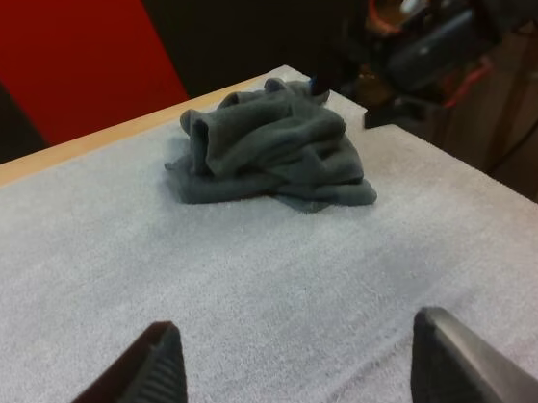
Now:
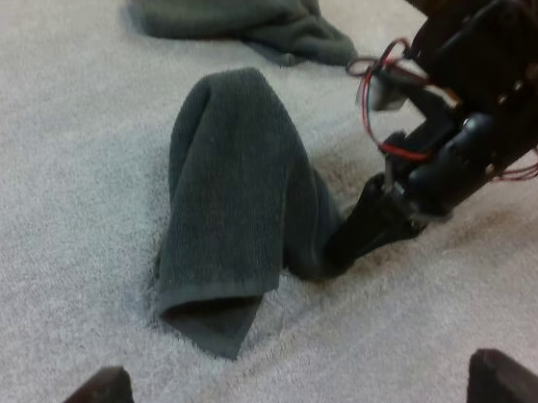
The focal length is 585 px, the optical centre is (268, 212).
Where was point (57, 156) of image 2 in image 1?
[111, 329]
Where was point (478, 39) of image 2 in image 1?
moved
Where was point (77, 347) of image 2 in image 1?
out of view
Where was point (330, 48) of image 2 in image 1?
[350, 191]
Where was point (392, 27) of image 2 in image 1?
[405, 162]
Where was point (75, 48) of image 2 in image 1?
[121, 224]
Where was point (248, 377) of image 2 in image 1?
out of view
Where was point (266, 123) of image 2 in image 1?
moved
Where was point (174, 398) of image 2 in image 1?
out of view
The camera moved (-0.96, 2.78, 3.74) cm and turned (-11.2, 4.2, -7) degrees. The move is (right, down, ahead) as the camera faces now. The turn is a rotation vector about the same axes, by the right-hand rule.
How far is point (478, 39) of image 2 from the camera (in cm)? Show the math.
In image 1: it moved, so can't triangulate
Depth ≈ 30.0 cm
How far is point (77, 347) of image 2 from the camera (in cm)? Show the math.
In image 1: out of view, so can't triangulate
Depth ≈ 39.1 cm
